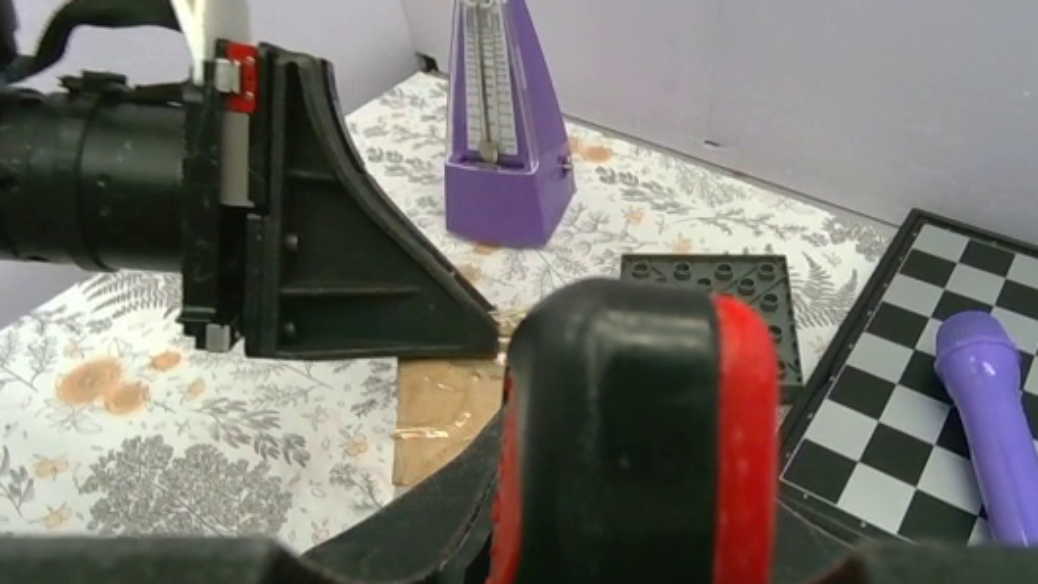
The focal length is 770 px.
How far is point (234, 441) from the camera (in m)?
0.529
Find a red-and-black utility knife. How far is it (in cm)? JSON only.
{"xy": [631, 543], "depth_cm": 5.7}
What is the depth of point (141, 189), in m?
0.235
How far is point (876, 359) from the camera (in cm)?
52.4
